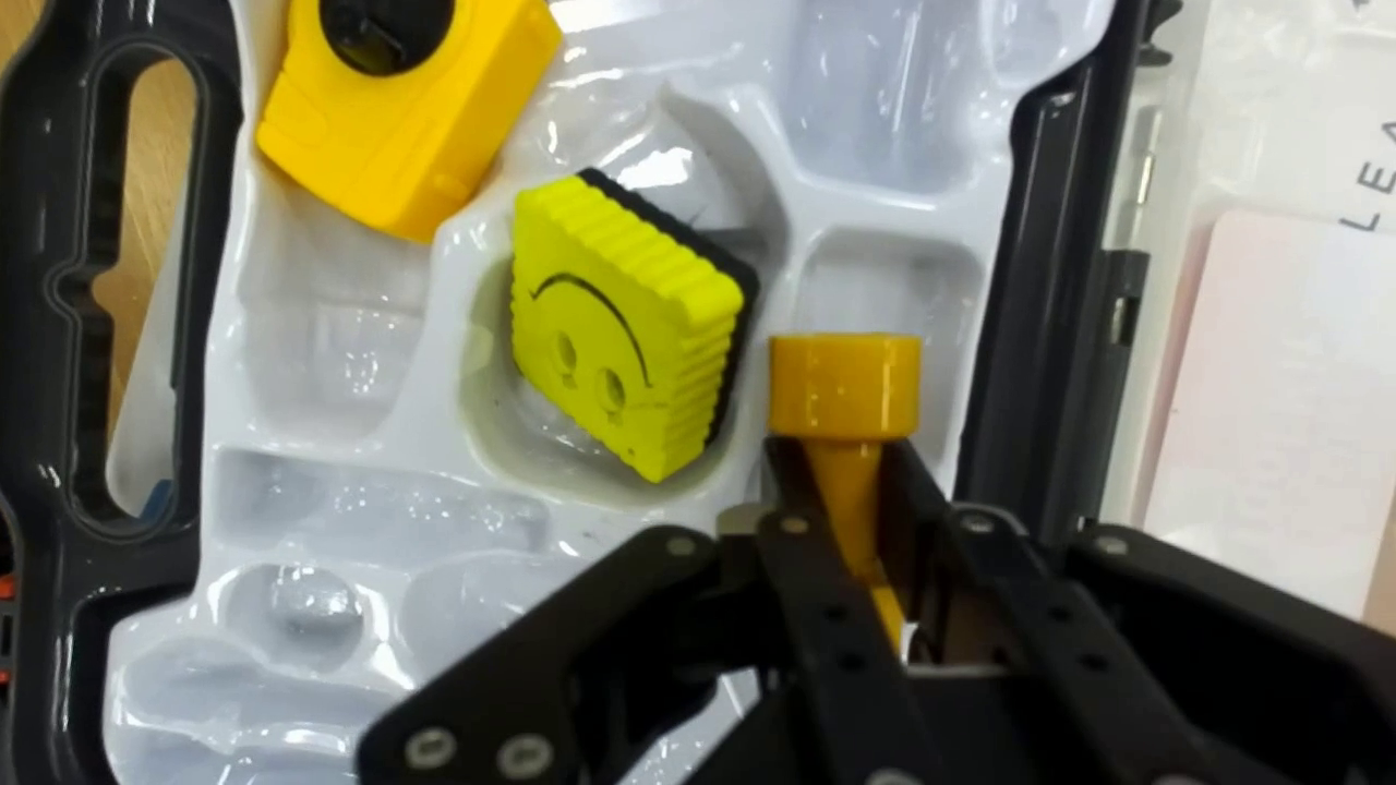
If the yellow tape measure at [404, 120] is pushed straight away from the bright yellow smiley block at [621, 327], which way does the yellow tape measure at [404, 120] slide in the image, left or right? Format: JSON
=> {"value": "left"}
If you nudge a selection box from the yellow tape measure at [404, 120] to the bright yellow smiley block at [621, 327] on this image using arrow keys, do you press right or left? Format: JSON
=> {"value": "right"}
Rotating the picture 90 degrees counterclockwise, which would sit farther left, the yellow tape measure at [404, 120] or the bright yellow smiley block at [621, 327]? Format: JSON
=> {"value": "the yellow tape measure"}
